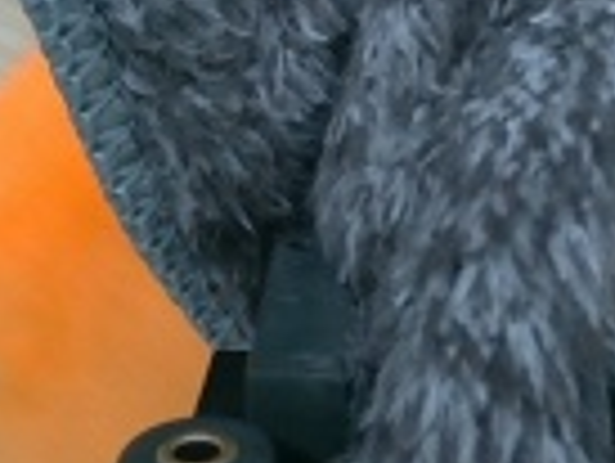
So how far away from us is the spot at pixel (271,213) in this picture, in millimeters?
106
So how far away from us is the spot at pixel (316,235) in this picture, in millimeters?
100
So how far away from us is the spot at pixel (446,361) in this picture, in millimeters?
76
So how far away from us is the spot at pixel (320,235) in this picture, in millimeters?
97
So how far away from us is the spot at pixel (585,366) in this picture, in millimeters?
76
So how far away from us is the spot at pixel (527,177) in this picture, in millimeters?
83
